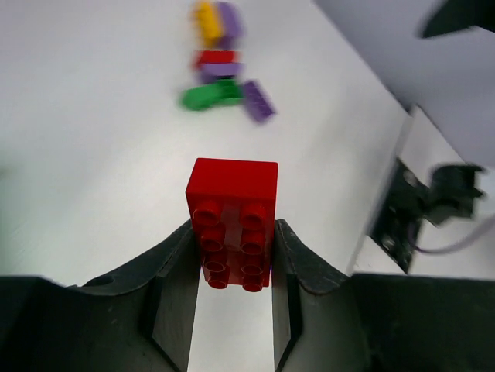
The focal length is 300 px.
Going straight from the red lego at (230, 194) to the yellow brick at (206, 18) covers 41.3 cm.
